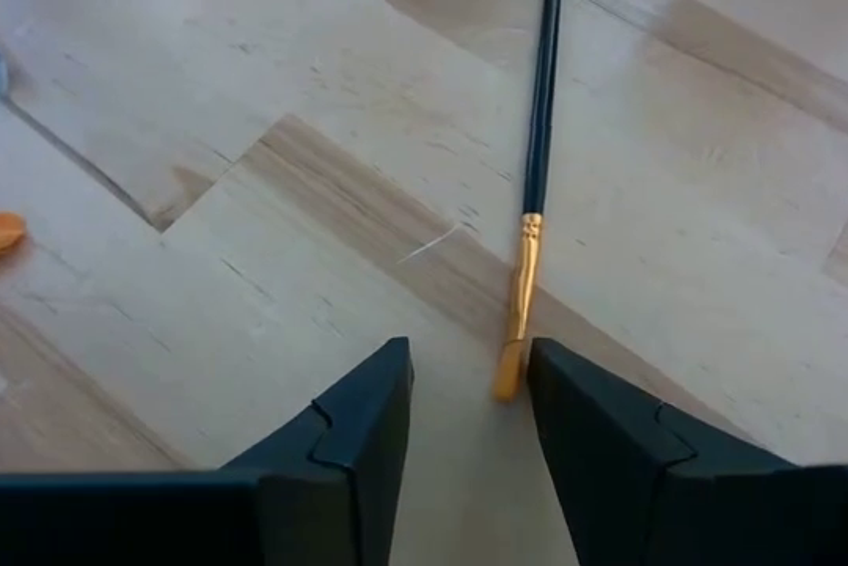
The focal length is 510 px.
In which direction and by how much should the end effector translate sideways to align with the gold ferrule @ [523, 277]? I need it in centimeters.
1.0 cm to the right.
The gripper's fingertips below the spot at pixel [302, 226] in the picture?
Yes.
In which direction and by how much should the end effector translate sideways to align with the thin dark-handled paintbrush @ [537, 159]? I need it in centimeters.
1.5 cm to the right.
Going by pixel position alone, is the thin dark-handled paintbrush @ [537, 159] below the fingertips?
No.
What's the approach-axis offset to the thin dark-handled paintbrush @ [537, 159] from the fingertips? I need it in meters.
0.034 m.
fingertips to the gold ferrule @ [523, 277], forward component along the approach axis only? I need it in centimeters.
1.5 cm.
